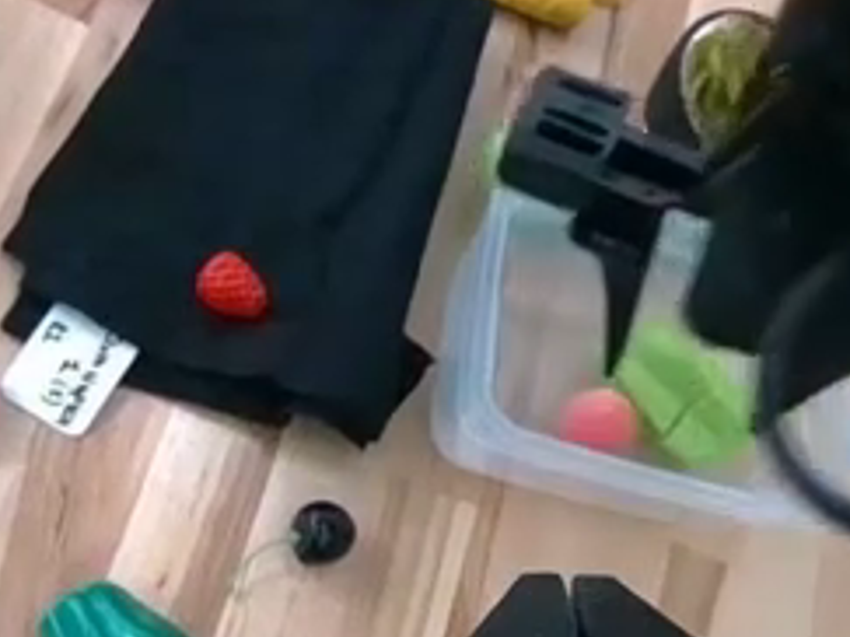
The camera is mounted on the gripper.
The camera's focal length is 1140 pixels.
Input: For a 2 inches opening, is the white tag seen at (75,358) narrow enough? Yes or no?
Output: yes
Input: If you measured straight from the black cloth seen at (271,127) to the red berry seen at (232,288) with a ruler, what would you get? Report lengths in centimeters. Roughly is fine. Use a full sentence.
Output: Going straight from the black cloth seen at (271,127) to the red berry seen at (232,288) covers 9 centimeters.
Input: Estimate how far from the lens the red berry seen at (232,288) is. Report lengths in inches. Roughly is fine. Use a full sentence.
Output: The estimated depth of the red berry seen at (232,288) from the camera is 18 inches.
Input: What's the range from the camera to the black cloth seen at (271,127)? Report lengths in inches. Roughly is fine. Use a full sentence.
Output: The camera sees the black cloth seen at (271,127) at a depth of 19 inches.
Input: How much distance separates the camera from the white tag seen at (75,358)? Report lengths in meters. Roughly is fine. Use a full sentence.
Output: Along the camera's viewing axis, the white tag seen at (75,358) is 0.43 meters out.
